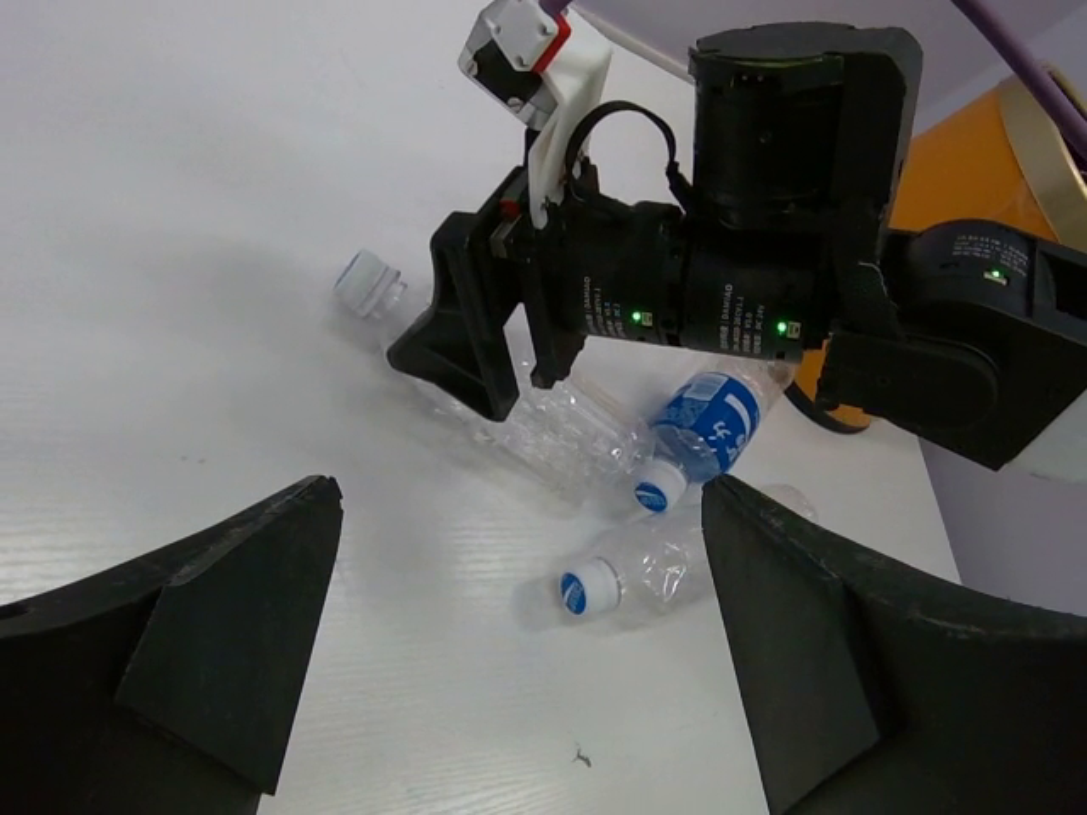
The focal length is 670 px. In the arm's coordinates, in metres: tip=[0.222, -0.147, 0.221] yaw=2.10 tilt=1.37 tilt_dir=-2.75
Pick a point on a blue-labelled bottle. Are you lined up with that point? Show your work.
Blue-labelled bottle: pixel (709, 423)
Where the gripper would land if lowered straight down: (282, 614)
Error right in the picture ≈ 0.243 m
Error up in the picture ≈ 0.138 m
Picture right, in the arm's axes = (cos(yaw), sin(yaw)) = (cos(2.10), sin(2.10)) = (-0.505, 0.863)
Picture up, in the arm's axes = (-sin(yaw), cos(yaw)) = (-0.863, -0.505)
Move = error right · picture right + error up · picture up = 0.243 · (-0.505, 0.863) + 0.138 · (-0.863, -0.505) = (-0.242, 0.140) m
Goal = tip + move = (0.222, -0.147) + (-0.242, 0.140) = (-0.020, -0.007) m
Length of the move = √((-0.242)² + 0.140²) = 0.280 m
Lined up (within 0.02 m)? 0.280 ≥ 0.02, so no
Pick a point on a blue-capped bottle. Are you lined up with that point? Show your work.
Blue-capped bottle: pixel (637, 578)
Where the gripper would land if lowered straight down: (282, 614)
Error right in the picture ≈ 0.185 m
Error up in the picture ≈ 0.031 m
Picture right, in the arm's axes = (cos(yaw), sin(yaw)) = (cos(2.10), sin(2.10)) = (-0.505, 0.863)
Picture up, in the arm's axes = (-sin(yaw), cos(yaw)) = (-0.863, -0.505)
Move = error right · picture right + error up · picture up = 0.185 · (-0.505, 0.863) + 0.031 · (-0.863, -0.505) = (-0.120, 0.144) m
Goal = tip + move = (0.222, -0.147) + (-0.120, 0.144) = (0.102, -0.003) m
Length of the move = √((-0.120)² + 0.144²) = 0.187 m
Lined up (within 0.02 m)? 0.187 ≥ 0.02, so no
